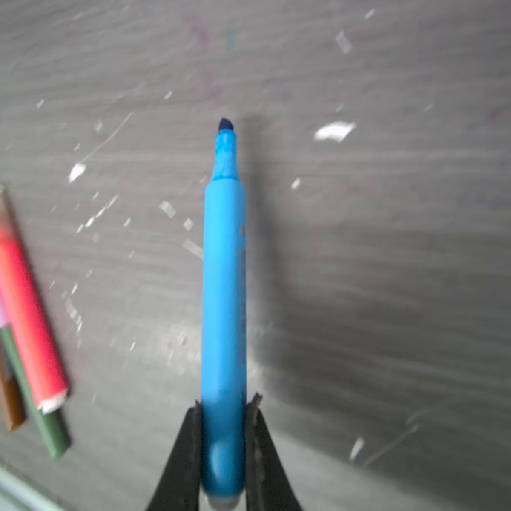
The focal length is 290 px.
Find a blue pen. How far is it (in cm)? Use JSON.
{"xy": [222, 313], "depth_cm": 8.9}
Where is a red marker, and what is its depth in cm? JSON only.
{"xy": [9, 265], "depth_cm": 17.3}
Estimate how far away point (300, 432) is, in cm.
11.9
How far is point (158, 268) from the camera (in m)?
0.143
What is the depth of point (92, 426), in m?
0.167
